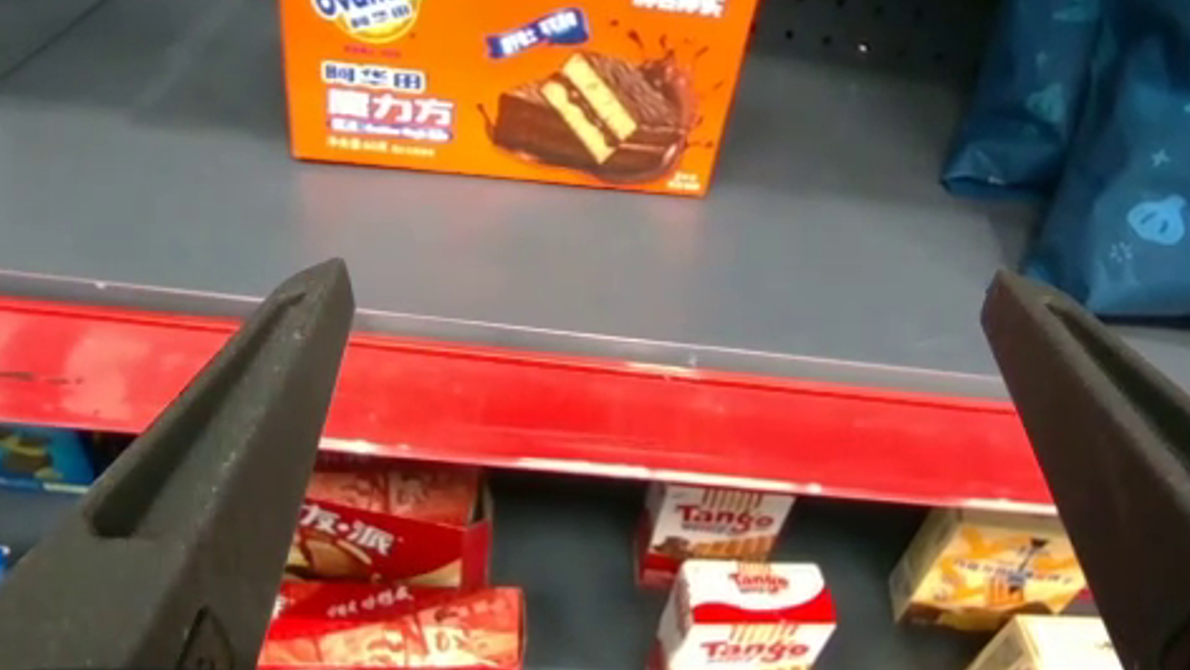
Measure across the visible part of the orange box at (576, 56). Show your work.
True size ~ 17.4 cm
Endpoints: (280, 11), (737, 81)
Size in the image = sqrt((737 - 280)**2 + (81 - 11)**2) = 462 px
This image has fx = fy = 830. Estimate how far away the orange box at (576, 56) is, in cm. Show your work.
Distance from the camera = focal length * true size / size in the image = 830 * 17.4 / 462 = 31.3 cm
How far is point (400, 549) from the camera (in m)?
0.570
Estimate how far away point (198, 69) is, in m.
0.393
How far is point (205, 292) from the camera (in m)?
0.269
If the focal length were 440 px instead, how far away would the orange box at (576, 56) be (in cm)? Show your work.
Distance from the camera = focal length * true size / size in the image = 440 * 17.4 / 462 = 16.6 cm
